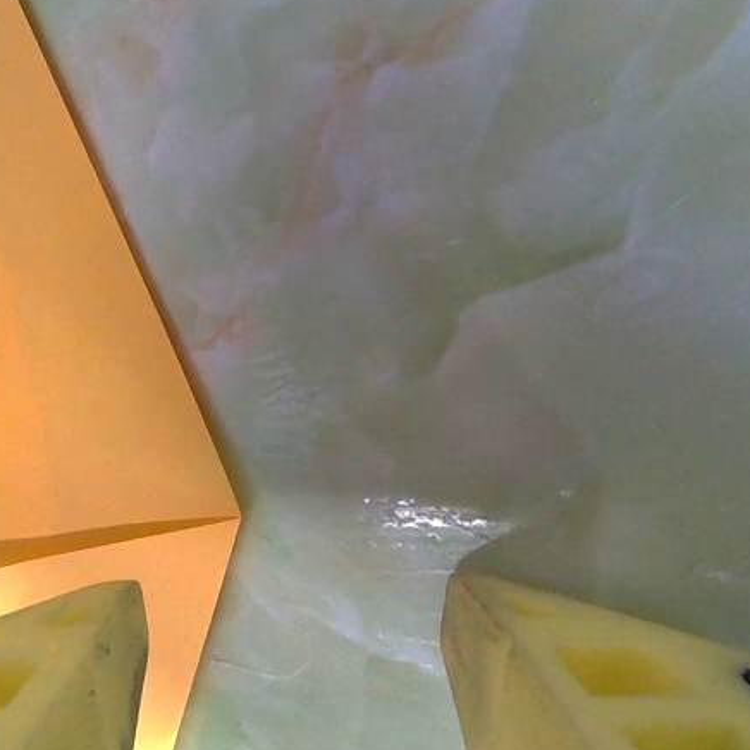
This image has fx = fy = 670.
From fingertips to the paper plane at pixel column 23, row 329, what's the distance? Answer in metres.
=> 0.076 meters.
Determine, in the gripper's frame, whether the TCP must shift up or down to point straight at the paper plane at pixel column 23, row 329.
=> Up.
